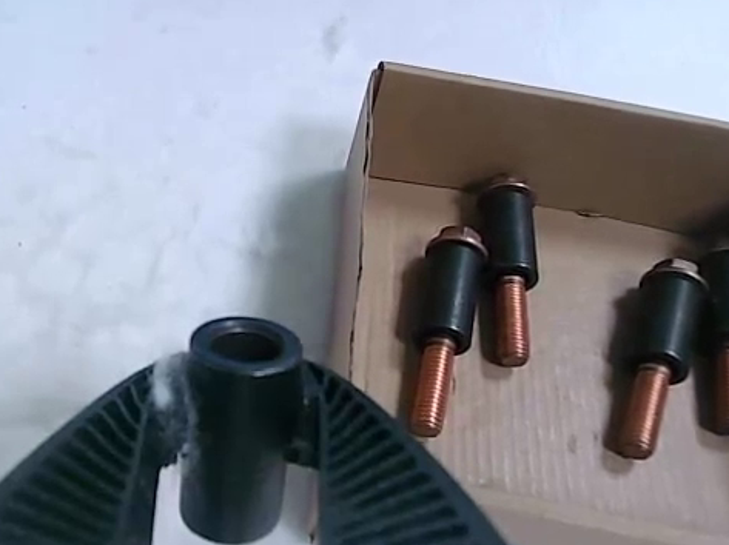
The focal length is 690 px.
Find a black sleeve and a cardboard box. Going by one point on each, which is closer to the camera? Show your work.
Black sleeve: pixel (238, 430), depth ≈ 11.8 cm
Cardboard box: pixel (529, 130), depth ≈ 23.9 cm
Compare the depths: 11.8 < 23.9
Answer: black sleeve
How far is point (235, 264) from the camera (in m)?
0.253
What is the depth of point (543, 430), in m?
0.216
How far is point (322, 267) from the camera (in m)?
0.256
